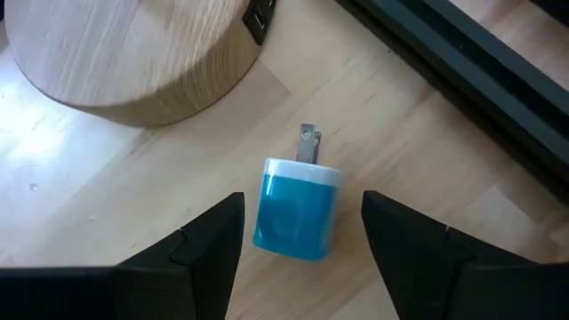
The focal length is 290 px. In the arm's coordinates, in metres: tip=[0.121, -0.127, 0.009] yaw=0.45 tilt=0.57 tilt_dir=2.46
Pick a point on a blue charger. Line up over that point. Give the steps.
Blue charger: pixel (296, 208)
Spot straight below the gripper: (310, 207)
Offset right in the image ≈ -0.004 m
Offset up in the image ≈ 0.000 m
Image right, in the arm's axes = (cos(yaw), sin(yaw)) = (cos(0.45), sin(0.45)) = (0.900, 0.435)
Image up, in the arm's axes = (-sin(yaw), cos(yaw)) = (-0.435, 0.900)
Move = offset right × image right + offset up × image up = -0.004 × (0.900, 0.435) + 0.000 × (-0.435, 0.900) = (-0.004, -0.002) m
Target = tip + move = (0.121, -0.127) + (-0.004, -0.002) = (0.117, -0.129) m
Distance to move = √((-0.004)² + (-0.002)²) = 0.004 m
Lined up before moving (within 0.02 m)? 0.004 < 0.02, so yes
